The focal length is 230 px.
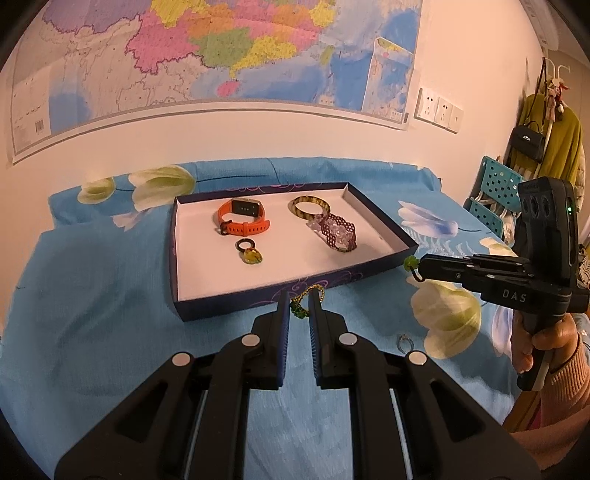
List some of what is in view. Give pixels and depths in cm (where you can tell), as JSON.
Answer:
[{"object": "gold chain", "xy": [308, 295]}, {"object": "tray", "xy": [257, 299], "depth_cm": 20.1}]

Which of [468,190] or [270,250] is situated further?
[468,190]

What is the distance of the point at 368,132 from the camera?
0.46 meters

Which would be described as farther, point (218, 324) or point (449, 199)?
point (449, 199)

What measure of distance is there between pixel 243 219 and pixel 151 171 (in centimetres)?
19.7

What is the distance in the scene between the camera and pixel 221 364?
0.07 m

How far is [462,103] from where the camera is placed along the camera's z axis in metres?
0.49

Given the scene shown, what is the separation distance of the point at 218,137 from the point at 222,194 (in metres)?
0.12

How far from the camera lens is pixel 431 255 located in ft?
0.62

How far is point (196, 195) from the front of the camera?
0.996ft

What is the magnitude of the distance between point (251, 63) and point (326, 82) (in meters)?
0.15

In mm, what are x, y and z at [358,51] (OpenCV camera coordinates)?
(122, -369, 325)

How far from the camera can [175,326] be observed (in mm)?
176

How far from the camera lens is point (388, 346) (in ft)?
0.63

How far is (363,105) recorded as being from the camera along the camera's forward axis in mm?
412

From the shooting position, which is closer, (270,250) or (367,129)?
(270,250)

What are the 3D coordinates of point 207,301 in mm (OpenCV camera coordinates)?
(-76, 54, 177)

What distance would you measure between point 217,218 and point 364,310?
0.23 m
